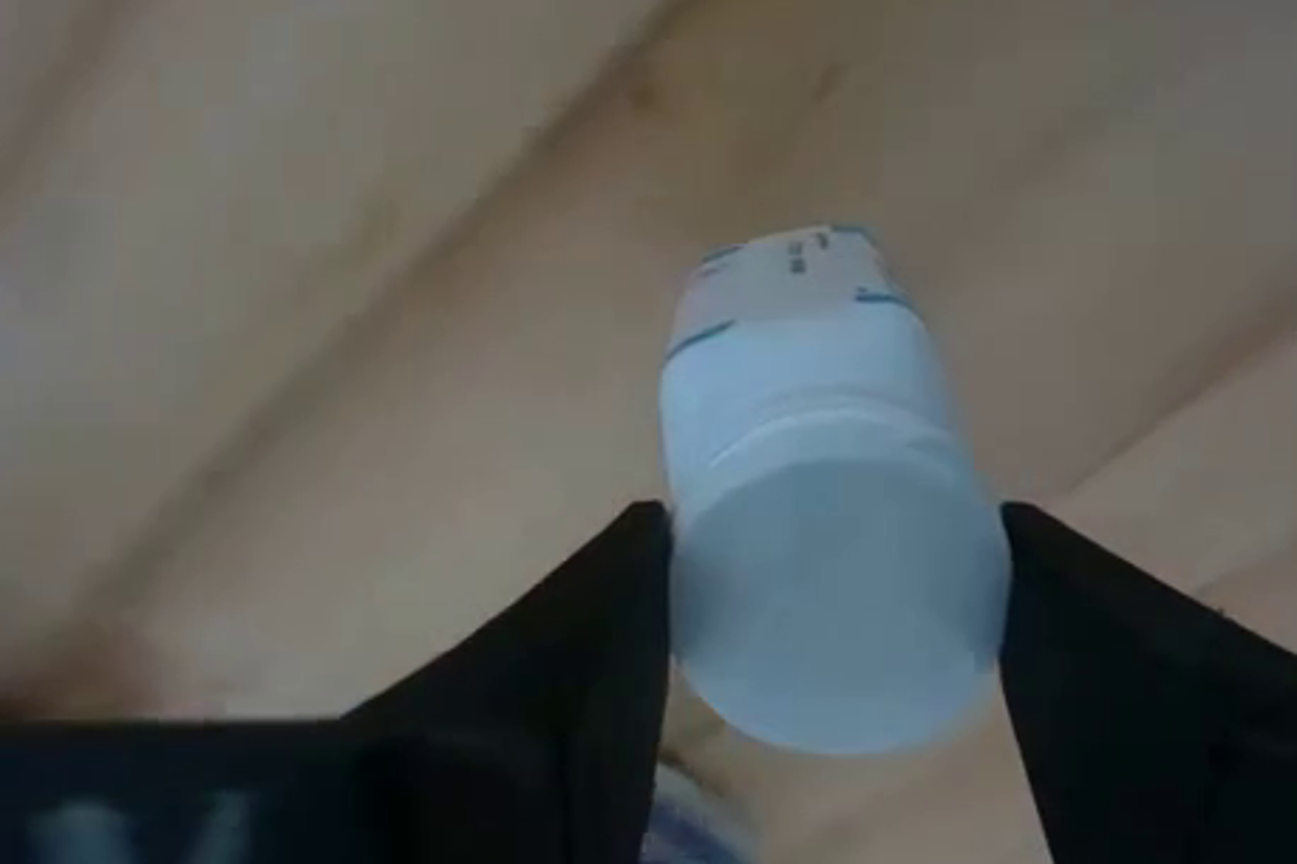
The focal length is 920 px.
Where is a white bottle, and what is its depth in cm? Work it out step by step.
Position in the image: (839, 533)
Endpoints: (671, 498), (982, 483)
Size in pixels = √((982 − 671)² + (498 − 483)²) = 311 px
Real size ≈ 3.4 cm
Depth = focal length × real size ÷ size in pixels = 920 × 3.4 ÷ 311 = 10.1 cm
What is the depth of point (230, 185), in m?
0.187
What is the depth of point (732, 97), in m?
0.181
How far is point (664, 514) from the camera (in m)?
0.104
